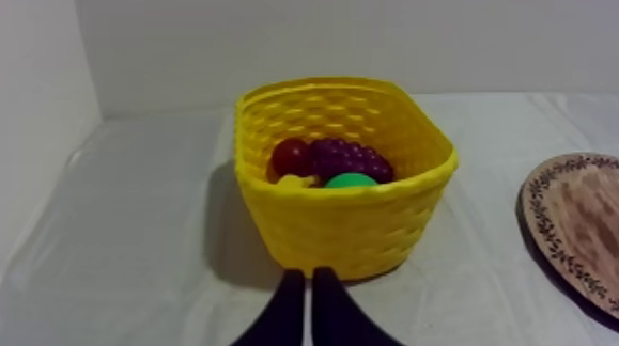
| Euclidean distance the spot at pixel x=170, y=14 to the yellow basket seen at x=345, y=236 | 501 mm |
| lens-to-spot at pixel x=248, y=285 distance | 365 mm |
